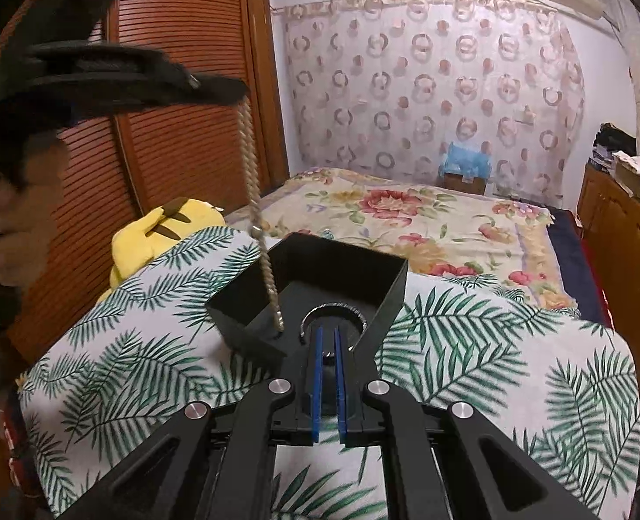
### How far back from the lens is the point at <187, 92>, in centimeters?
11.3 centimeters

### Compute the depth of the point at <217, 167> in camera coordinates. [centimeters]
107.5 centimeters

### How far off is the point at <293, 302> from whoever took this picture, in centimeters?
27.9 centimeters

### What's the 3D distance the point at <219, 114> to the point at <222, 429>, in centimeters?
123.0 centimeters

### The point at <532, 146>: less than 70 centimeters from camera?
no

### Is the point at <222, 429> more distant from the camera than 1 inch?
yes

